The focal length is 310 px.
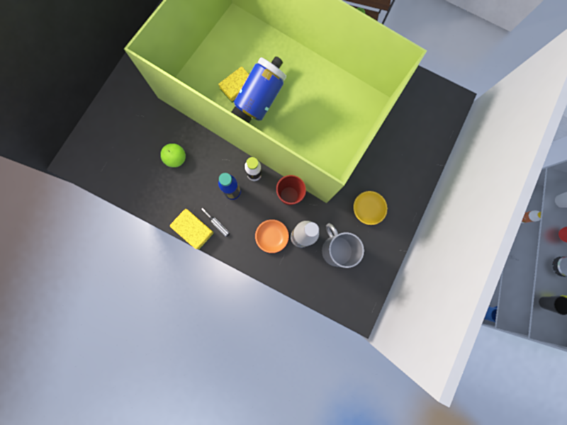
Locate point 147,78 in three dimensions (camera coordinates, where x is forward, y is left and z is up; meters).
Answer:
(0.814, 0.360, 0.356)

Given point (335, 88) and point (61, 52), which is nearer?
point (61, 52)

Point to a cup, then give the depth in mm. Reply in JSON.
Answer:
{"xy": [290, 189], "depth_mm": 902}

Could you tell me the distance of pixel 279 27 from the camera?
96.2cm

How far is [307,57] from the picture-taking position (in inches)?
38.16

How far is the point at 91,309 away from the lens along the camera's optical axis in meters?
1.577

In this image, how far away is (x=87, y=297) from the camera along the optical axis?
158.5 cm

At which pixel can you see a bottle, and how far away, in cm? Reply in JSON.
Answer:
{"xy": [305, 234], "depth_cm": 67.8}

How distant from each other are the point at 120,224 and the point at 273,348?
3.415 feet

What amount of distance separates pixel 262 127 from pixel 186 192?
0.298 m

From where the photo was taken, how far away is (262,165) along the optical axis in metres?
0.914

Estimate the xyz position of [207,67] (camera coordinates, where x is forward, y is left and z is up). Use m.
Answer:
(0.950, 0.236, 0.449)

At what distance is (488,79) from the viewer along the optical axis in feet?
6.126

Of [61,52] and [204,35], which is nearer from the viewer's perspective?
[61,52]

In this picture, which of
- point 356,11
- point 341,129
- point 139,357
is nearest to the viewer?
point 356,11

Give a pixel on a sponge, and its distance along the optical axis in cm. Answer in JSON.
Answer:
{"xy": [191, 229], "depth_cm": 84.1}

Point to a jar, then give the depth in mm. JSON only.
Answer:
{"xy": [260, 89], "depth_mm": 772}

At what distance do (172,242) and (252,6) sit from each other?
3.846 ft

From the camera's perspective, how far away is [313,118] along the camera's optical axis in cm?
93.9

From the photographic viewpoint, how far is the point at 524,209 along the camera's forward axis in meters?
0.574

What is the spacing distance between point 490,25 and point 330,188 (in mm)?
1999
